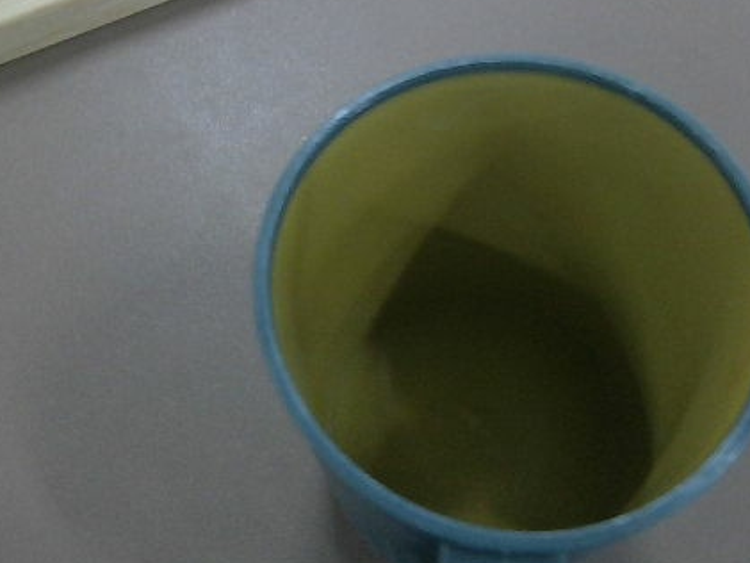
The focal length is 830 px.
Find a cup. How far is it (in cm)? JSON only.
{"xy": [519, 277], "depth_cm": 20.6}
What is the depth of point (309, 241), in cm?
15.6
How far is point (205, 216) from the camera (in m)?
0.247
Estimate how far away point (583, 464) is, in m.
0.204
